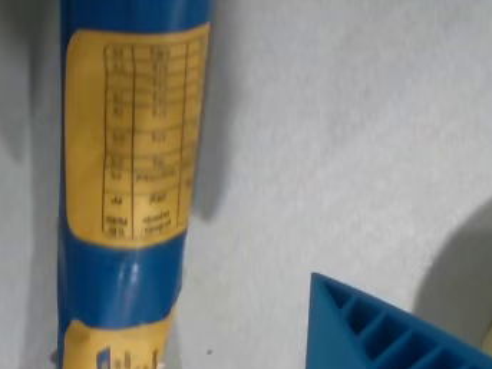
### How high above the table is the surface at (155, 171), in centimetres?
3.7 centimetres

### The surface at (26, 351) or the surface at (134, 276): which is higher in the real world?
The surface at (134, 276)

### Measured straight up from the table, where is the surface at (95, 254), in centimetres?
3.4 centimetres

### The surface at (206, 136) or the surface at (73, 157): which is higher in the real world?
The surface at (73, 157)

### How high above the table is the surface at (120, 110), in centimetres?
3.6 centimetres

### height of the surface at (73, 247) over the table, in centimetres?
2.9 centimetres

